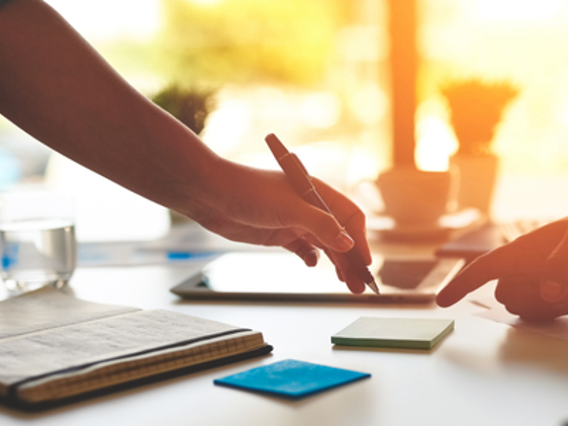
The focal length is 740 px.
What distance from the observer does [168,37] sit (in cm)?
434

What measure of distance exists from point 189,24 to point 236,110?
547 millimetres

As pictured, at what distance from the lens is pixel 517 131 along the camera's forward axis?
389 centimetres

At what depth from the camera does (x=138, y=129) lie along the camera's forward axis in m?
0.88

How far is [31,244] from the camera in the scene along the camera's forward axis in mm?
1071

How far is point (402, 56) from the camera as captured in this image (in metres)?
3.67

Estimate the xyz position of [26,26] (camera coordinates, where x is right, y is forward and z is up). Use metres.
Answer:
(-0.29, 0.85, 0.21)

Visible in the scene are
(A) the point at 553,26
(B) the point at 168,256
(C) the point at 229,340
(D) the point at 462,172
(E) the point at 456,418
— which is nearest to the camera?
(E) the point at 456,418

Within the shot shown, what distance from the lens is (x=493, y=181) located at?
167 centimetres

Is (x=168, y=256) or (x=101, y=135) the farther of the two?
(x=168, y=256)

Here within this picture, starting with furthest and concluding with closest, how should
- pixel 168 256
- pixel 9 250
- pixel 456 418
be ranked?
pixel 168 256 → pixel 9 250 → pixel 456 418

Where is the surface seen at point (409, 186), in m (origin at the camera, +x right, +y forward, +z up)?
(0.25, 1.46, 0.05)

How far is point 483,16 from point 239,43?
139 cm

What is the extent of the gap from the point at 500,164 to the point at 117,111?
3.45ft

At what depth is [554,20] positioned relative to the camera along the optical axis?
370 centimetres

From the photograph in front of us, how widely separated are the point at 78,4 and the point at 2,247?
3503 mm

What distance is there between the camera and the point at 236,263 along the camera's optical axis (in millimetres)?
1193

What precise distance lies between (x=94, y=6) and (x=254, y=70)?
3.18 ft

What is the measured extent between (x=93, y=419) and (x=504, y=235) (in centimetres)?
87

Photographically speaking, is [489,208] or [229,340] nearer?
[229,340]

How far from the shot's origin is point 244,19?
13.8 ft

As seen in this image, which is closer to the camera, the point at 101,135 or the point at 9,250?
the point at 101,135

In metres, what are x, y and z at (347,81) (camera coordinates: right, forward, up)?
(0.35, 4.04, 0.72)
